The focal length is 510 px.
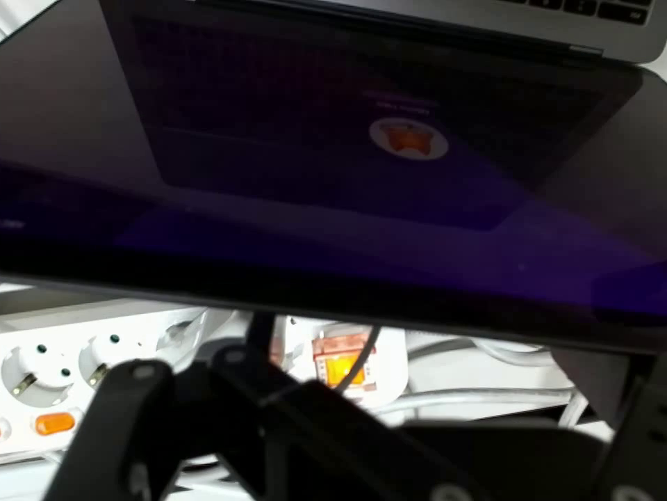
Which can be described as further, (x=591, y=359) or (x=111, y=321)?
(x=111, y=321)

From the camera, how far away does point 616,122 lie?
205 mm

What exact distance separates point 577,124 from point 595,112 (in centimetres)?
2.2

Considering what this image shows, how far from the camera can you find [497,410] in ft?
1.14

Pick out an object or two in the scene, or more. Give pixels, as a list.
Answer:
- lid (296, 180)

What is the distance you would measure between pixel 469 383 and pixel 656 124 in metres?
0.19

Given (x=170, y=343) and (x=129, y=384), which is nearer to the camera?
(x=129, y=384)

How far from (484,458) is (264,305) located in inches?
1.92

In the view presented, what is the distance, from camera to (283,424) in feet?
0.29

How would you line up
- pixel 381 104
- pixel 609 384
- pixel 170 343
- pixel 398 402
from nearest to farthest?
pixel 609 384 < pixel 381 104 < pixel 170 343 < pixel 398 402

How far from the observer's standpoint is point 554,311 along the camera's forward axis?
112mm

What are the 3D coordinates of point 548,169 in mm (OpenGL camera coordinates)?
(68, 25, -162)

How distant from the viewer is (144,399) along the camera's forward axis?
9.7 centimetres

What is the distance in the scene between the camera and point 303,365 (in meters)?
0.28

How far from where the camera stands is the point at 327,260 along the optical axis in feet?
0.36

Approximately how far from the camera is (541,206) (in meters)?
0.14

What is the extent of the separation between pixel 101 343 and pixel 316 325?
123mm

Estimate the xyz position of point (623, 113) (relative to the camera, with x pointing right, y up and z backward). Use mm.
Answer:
(120, 57, -214)
